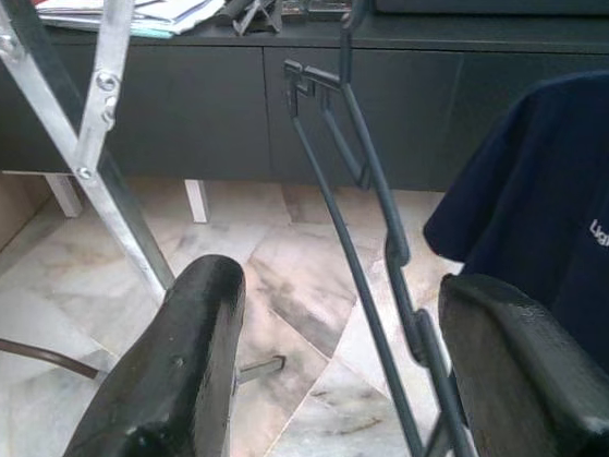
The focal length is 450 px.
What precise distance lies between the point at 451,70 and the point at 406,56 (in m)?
0.091

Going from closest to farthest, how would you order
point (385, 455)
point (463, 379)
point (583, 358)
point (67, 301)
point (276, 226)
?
point (583, 358) < point (463, 379) < point (385, 455) < point (67, 301) < point (276, 226)

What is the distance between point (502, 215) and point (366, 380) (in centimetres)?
58.5

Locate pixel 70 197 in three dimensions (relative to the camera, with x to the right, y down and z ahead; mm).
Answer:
(-684, -88, 1279)

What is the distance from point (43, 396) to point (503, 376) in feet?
3.428

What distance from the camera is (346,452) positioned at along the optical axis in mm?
797

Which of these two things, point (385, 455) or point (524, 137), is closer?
point (524, 137)

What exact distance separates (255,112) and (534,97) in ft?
2.158

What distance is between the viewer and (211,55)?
2.868 ft

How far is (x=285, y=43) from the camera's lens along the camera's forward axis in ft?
2.787

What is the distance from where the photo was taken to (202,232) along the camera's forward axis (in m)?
1.273

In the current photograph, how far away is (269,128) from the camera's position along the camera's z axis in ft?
3.182

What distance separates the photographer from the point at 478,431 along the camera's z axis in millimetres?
78

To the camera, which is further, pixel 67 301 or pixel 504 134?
pixel 67 301

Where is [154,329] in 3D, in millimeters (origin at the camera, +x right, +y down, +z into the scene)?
(-24, 16, 70)

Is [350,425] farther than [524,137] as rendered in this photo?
Yes

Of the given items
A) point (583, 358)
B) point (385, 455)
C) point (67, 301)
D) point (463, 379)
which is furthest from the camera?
point (67, 301)

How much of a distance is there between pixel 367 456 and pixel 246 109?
72.7cm

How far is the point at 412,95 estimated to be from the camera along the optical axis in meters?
0.885

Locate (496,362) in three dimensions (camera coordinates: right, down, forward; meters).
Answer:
(0.032, 0.022, 0.073)

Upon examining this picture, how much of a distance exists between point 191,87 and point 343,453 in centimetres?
78.1

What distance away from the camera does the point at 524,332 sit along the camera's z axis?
70 mm

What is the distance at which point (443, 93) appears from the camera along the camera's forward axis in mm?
875
